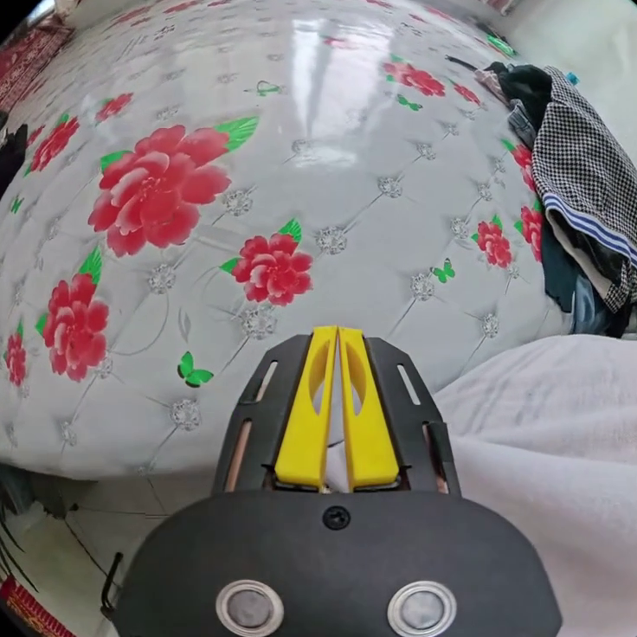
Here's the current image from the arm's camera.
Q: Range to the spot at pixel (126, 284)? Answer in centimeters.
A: It's about 23.3 centimeters away.
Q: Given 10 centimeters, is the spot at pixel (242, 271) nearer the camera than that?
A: nope
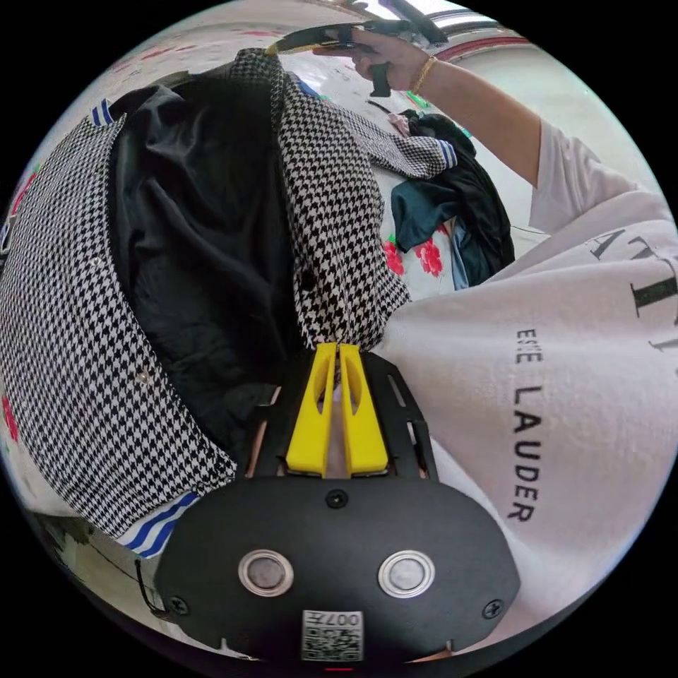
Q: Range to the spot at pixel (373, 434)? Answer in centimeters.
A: It's about 7.1 centimeters away.
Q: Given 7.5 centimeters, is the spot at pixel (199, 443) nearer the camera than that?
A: nope
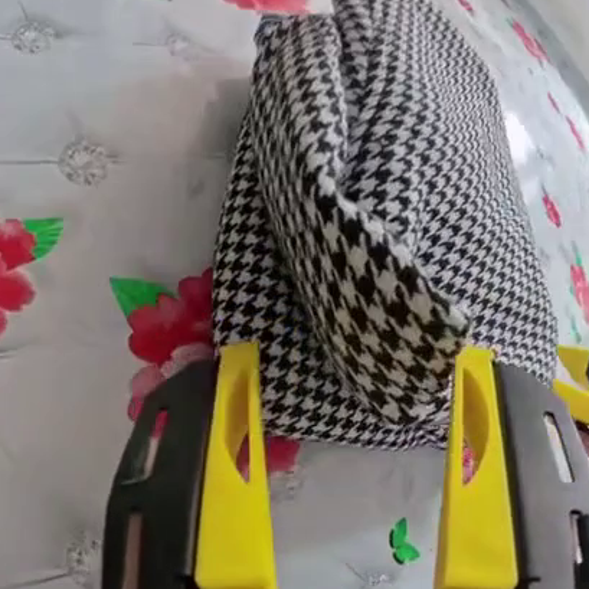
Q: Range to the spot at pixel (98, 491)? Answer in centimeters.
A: It's about 18.2 centimeters away.
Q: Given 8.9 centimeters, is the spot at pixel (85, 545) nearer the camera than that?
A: nope
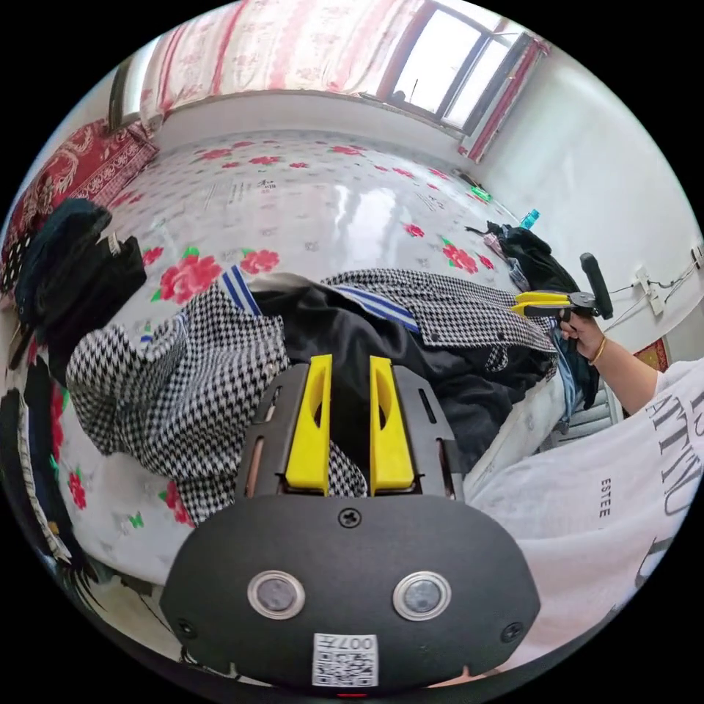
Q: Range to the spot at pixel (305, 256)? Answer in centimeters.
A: It's about 41.8 centimeters away.
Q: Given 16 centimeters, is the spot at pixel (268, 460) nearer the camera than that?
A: yep
